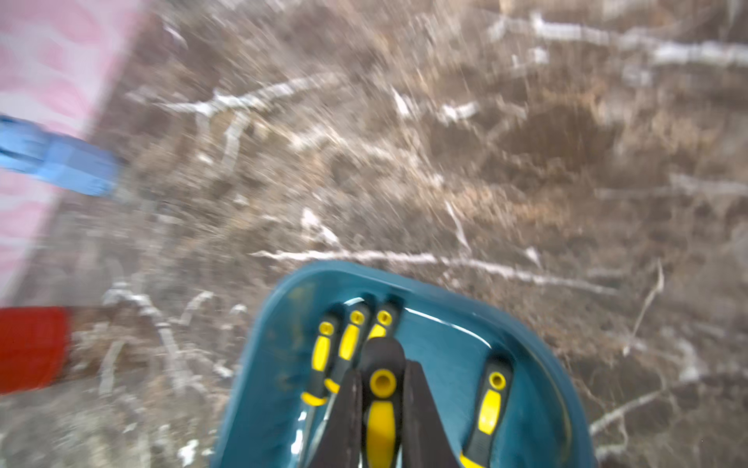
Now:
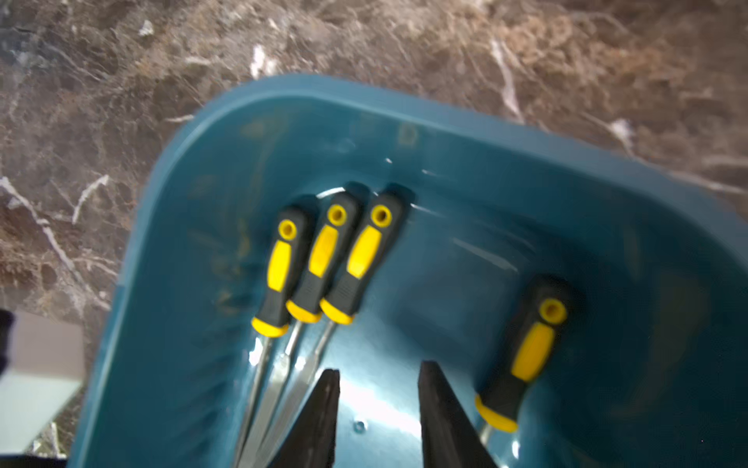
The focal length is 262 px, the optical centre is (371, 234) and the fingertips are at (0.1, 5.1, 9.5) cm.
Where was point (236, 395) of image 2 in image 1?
[289, 456]
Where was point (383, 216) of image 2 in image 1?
[385, 317]
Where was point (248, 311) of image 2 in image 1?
[299, 386]
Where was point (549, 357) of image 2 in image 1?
[500, 414]
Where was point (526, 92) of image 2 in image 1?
[470, 232]
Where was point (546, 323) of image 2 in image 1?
[494, 390]
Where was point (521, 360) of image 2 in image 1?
[482, 418]
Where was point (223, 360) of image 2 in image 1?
[280, 425]
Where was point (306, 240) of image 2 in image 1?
[337, 334]
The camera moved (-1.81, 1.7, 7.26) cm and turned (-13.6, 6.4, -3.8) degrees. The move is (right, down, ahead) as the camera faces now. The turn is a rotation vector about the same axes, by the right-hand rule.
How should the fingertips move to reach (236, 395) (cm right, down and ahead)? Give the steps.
Match in image 1: (289, 456)
Lens distortion: small, but non-square pixels can throw off triangulation
Depth ≈ 13.6 cm
Right of the camera ≈ -7.0 cm
Down from the camera ≈ 7.8 cm
From the fingertips = (right, down, depth) - fingertips = (-7.0, 7.8, 13.6) - (0.1, 5.1, 9.5) = (-7.1, 2.7, 4.1) cm
Would the fingertips close on that exact spot? no
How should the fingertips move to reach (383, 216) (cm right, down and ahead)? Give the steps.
Match in image 1: (385, 317)
Lens distortion: small, but non-square pixels can throw off triangulation
Depth ≈ 11.6 cm
Right of the camera = (x - centre x) * depth / focal length = (383 - 371) * 11.6 / 262 = 0.5 cm
Down from the camera = (y - centre y) * depth / focal length = (216 - 234) * 11.6 / 262 = -0.8 cm
From the fingertips = (right, down, depth) - fingertips = (0.5, -0.8, 11.6) - (0.1, 5.1, 9.5) = (0.4, -5.9, 2.1) cm
Would the fingertips close on that exact spot? no
